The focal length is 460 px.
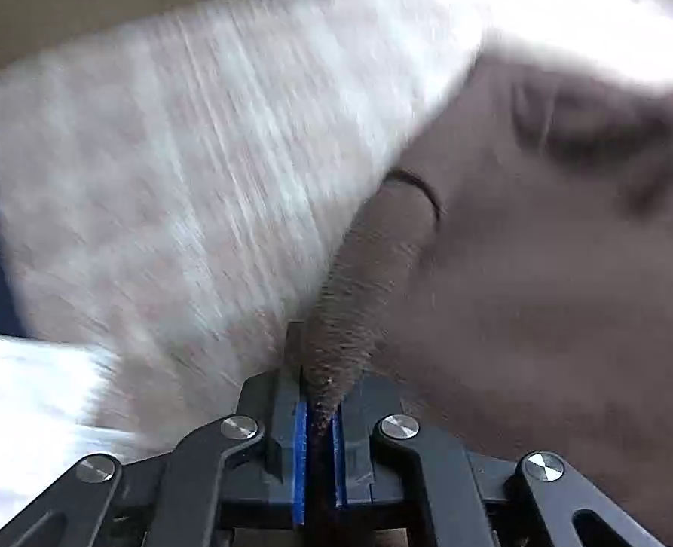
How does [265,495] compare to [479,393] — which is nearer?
[265,495]

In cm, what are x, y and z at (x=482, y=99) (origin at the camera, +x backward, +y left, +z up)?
(-15.7, -5.5, 6.3)

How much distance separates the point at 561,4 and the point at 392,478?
31.3 centimetres

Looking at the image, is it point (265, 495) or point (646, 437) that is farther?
point (646, 437)

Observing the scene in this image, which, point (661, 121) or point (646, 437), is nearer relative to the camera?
point (646, 437)

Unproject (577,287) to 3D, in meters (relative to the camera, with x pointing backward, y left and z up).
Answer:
(-0.137, -0.079, -0.007)

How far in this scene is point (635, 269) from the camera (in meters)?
0.142

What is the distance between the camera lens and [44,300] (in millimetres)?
154

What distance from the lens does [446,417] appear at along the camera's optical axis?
0.400ft

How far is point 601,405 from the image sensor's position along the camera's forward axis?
0.124 m

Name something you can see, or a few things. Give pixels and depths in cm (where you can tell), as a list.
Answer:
- brown garment (615,276): 14.0 cm
- pale checked carpet (208,155)

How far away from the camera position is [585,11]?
253mm

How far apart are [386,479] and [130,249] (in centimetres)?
13.8

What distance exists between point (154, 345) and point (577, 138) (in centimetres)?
17.6

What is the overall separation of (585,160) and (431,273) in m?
0.081

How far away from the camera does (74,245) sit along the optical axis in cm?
16.4

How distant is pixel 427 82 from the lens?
0.206 meters

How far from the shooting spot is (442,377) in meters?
0.125
